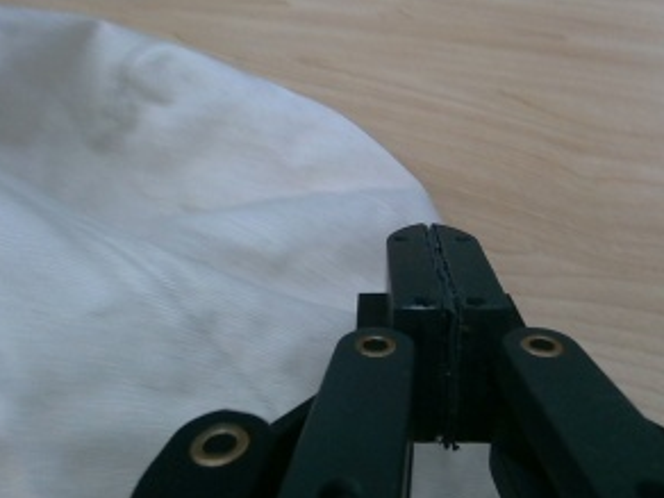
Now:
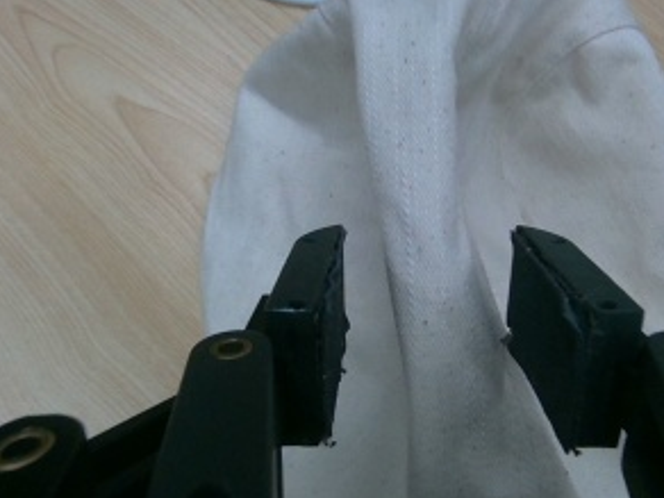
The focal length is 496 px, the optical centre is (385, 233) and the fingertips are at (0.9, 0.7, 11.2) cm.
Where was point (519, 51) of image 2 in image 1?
[80, 105]
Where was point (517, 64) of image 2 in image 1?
[88, 114]
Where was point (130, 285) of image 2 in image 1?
out of view
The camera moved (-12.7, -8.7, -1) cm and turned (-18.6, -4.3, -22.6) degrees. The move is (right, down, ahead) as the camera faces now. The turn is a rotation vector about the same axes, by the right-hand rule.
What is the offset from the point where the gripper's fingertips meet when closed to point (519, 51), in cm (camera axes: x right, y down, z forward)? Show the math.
Match in image 1: (80, 105)
Lens distortion: small
With the camera's turn undone = (80, 105) rotated by (18.6, 4.3, 22.6) degrees = (192, -202)
Parallax in x = 192 - 519 = -327 px
Pixels from centre = 192 - 385 = -193 px
Depth = (focal length × move right - pixels from centre × move ahead) / parallax = (496 × (-12.7) - (-193) × (-1)) / (-327) = (-6299.2 - 193) / (-327) = -6492.2 / (-327) = 19.9 cm
Right of the camera = (x - centre x) × depth / focal length = (519 - 385) × 19.9 / 496 = 5.4 cm
Down from the camera = (y - centre y) × depth / focal length = (51 - 233) × 19.9 / 496 = -7.3 cm
Offset = (right, down, depth) - fingertips = (5.4, -7.3, 19.9) - (0.9, 0.7, 11.2) = (4.5, -8.0, 8.7) cm
Between the fingers? no
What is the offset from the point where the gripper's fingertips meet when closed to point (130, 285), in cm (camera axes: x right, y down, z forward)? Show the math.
Match in image 1: out of view, so can't triangulate
Depth by eye ≈ 19.7 cm
Right of the camera = (x - centre x) × depth / focal length = (130 - 385) × 19.7 / 496 = -10.1 cm
Down from the camera = (y - centre y) × depth / focal length = (285 - 233) × 19.7 / 496 = 2.1 cm
Offset = (right, down, depth) - fingertips = (-10.1, 2.1, 19.7) - (0.9, 0.7, 11.2) = (-11.0, 1.4, 8.5) cm
Between the fingers? no
